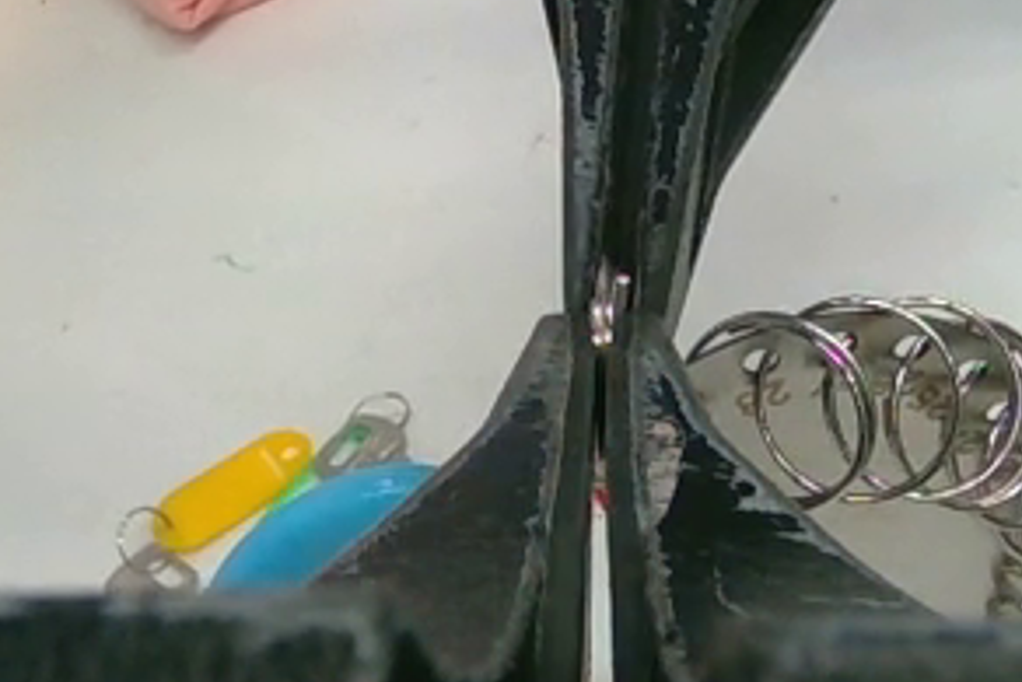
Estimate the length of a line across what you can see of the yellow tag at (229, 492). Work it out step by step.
Real size ≈ 4.7 cm
Endpoints: (159, 537), (310, 442)
Size in pixels = √((310 - 159)² + (537 - 442)²) = 178 px
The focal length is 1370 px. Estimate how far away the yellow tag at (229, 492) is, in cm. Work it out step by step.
Depth = focal length × real size / size in pixels = 1370 × 4.7 / 178 = 36.2 cm
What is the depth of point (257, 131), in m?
0.507
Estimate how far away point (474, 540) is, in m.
0.085
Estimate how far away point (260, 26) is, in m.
0.561
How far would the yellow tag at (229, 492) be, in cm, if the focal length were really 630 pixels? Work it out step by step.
Depth = focal length × real size / size in pixels = 630 × 4.7 / 178 = 16.6 cm
